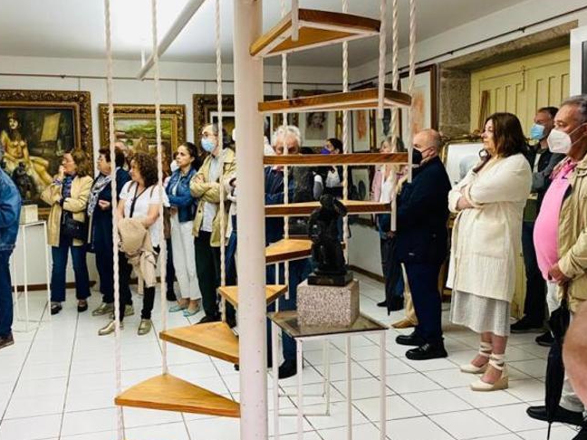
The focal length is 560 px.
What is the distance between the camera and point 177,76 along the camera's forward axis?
636 centimetres

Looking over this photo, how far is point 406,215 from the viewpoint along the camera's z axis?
3.61 metres

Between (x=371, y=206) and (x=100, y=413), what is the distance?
1.89 meters

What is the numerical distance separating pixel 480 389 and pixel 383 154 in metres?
1.94

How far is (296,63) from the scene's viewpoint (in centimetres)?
668

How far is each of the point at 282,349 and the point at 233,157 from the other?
153 centimetres

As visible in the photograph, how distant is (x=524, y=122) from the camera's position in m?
4.69

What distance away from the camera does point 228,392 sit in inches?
126

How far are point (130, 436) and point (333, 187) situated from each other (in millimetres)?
2358

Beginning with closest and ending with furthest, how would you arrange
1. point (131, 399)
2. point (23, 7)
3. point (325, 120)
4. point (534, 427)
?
point (131, 399) < point (534, 427) < point (23, 7) < point (325, 120)

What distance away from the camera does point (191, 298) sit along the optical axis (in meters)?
4.95

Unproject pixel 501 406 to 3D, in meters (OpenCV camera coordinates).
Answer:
(1.09, 0.98, 2.99)

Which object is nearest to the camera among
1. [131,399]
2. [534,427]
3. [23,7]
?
[131,399]

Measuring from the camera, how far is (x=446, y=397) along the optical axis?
311 centimetres

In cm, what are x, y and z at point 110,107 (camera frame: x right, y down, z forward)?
(-65, -40, 198)

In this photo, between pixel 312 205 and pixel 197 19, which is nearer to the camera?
pixel 312 205

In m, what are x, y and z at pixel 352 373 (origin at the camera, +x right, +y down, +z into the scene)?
(0.37, 0.96, 3.52)

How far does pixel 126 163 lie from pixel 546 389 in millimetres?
4192

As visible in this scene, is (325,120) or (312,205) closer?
(312,205)

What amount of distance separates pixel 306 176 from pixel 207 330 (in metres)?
1.37

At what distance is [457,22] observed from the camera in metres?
4.84

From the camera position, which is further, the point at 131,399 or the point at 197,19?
the point at 197,19

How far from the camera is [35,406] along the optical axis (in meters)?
3.03
